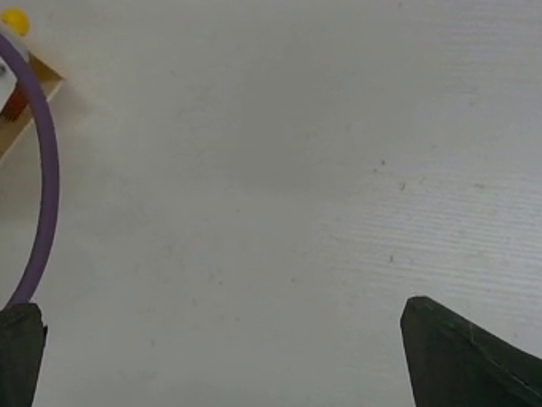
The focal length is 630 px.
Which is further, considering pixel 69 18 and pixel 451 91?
pixel 69 18

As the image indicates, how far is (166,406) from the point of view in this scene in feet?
1.250

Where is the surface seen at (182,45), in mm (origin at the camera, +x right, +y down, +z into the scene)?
(-60, -106, 428)

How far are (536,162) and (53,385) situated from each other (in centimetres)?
32.7

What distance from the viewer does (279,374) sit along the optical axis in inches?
14.62

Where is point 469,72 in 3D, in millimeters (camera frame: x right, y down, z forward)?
(118, -78, 385)

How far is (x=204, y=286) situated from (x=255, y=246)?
0.134 ft

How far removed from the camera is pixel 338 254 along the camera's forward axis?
0.379 meters

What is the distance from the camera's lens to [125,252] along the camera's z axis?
1.336ft

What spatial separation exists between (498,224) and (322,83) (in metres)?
0.136

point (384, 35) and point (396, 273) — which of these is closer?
point (396, 273)

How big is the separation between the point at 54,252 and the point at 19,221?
0.037 metres

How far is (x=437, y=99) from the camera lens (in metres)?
0.386

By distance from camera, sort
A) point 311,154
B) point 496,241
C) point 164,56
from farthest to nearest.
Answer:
point 164,56 → point 311,154 → point 496,241

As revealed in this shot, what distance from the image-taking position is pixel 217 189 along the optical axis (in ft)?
1.322

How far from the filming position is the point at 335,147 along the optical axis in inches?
15.45

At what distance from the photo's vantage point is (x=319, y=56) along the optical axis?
40.6 cm

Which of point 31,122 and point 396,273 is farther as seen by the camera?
point 31,122

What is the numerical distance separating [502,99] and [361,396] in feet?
0.630

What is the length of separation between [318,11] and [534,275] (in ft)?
0.685

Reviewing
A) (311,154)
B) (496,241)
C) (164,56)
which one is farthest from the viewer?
(164,56)

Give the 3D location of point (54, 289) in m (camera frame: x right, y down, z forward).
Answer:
(-0.144, 0.057, 0.413)

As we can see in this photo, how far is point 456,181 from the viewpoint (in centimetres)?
37.3
